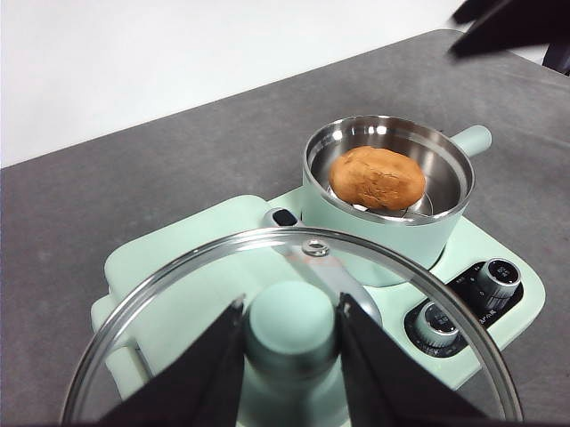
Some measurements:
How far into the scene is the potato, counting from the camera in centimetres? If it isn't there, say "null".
roughly 37.1 cm
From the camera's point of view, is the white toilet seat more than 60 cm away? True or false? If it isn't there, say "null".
null
